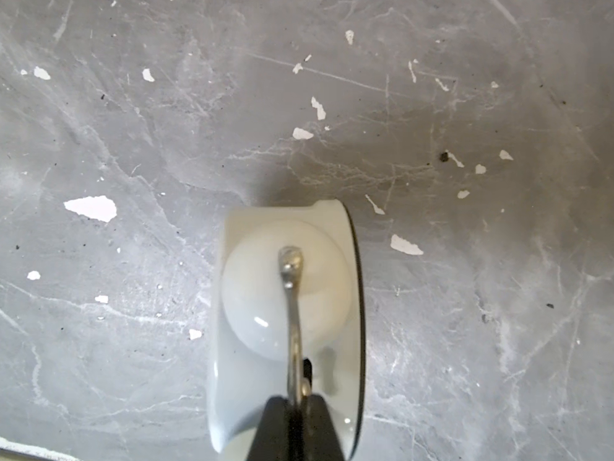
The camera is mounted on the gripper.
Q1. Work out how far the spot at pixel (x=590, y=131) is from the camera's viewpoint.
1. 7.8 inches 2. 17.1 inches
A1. 1

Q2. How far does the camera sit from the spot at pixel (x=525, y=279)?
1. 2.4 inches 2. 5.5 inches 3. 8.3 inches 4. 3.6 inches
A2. 3

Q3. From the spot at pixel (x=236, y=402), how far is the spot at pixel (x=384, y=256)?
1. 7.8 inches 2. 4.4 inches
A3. 2

